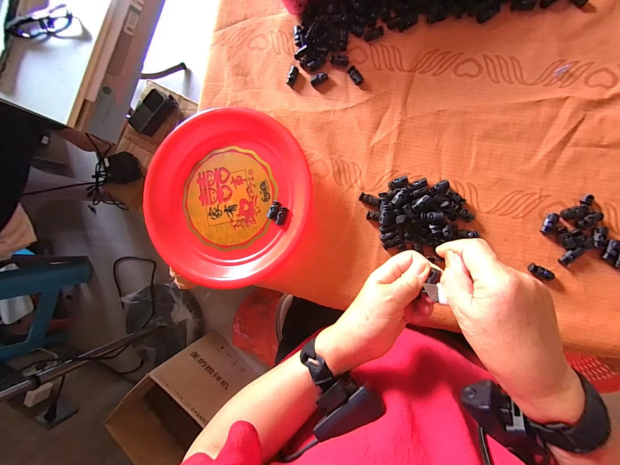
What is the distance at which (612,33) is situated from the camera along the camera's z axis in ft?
1.10

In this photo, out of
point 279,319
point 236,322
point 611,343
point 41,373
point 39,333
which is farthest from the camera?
point 39,333

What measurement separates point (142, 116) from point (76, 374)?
2.889 ft

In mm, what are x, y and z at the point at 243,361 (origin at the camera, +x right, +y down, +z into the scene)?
(-230, 450, 916)

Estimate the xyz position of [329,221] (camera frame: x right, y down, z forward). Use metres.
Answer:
(0.028, -0.016, 0.393)

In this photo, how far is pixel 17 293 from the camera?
908 millimetres

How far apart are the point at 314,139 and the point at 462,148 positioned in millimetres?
208

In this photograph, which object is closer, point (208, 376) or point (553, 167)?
point (553, 167)

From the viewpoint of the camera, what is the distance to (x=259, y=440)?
271 mm

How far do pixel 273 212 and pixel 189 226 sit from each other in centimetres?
14.4

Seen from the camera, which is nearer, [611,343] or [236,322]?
[611,343]

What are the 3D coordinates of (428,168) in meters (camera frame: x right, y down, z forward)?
(0.168, -0.091, 0.373)

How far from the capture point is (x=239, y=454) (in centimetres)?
23.5

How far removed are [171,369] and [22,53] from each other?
0.76 m

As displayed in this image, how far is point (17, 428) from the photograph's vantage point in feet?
2.37

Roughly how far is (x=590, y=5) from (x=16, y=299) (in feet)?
5.18

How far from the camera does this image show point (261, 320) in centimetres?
85.7

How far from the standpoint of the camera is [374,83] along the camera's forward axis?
391 millimetres

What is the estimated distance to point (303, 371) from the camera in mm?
282

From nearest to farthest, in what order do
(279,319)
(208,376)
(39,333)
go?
(279,319)
(208,376)
(39,333)

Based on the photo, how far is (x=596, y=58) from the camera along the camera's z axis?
0.34m

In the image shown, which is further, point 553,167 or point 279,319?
point 279,319

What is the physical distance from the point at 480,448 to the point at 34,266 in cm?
140.0
